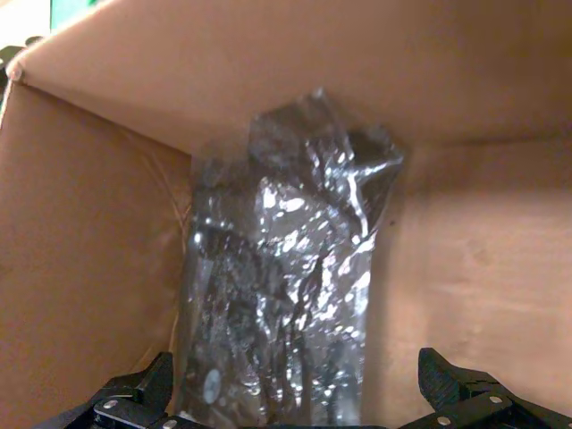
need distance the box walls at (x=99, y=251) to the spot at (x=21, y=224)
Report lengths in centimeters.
Roughly 4.8 cm in a straight line.
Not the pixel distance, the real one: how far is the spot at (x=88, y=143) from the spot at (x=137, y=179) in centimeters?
I'd say 4.0 cm.
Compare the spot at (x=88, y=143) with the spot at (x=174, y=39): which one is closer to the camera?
The spot at (x=174, y=39) is the nearer one.
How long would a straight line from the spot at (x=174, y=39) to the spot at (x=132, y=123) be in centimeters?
10.4 cm or so.
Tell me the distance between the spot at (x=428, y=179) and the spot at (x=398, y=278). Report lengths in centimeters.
My estimate is 6.1 cm.
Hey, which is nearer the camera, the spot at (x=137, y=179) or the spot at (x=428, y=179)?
Closer: the spot at (x=428, y=179)
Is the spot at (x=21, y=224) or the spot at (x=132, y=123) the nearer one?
Going with the spot at (x=21, y=224).
